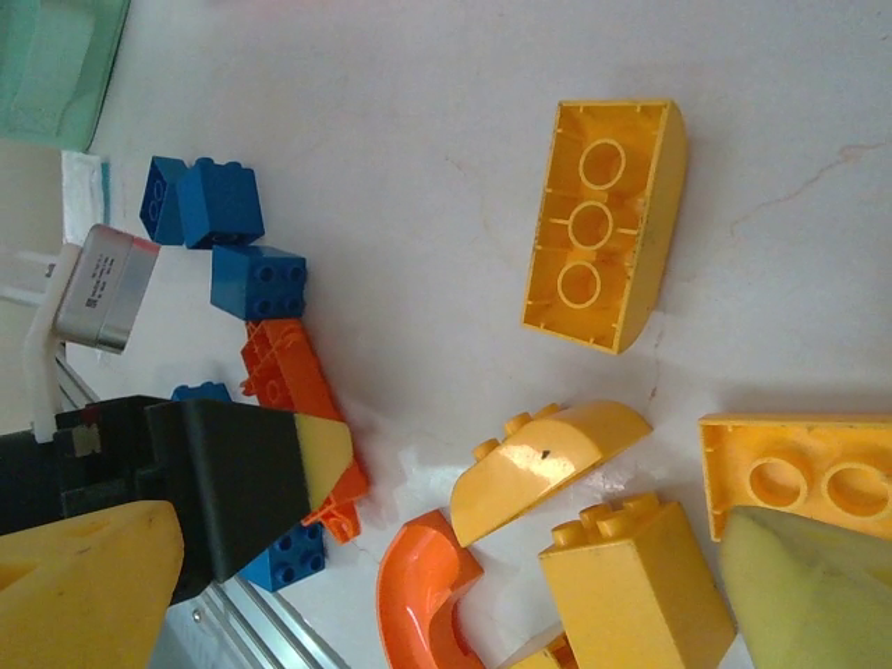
In standard pixel coordinates, does the orange arch have a smaller x-coordinate than the tall yellow brick @ column 634, row 586?
Answer:
Yes
If the orange arch and the tall yellow brick @ column 634, row 586 were swept rightward together in the camera's view, which of the tall yellow brick @ column 634, row 586 or the orange arch would be at the back, liable to be bumped from behind?
Answer:
The orange arch
Which of the tall yellow brick @ column 634, row 586 or the orange arch could a straight wire from the camera reach using the shorter length?
Answer:
The tall yellow brick
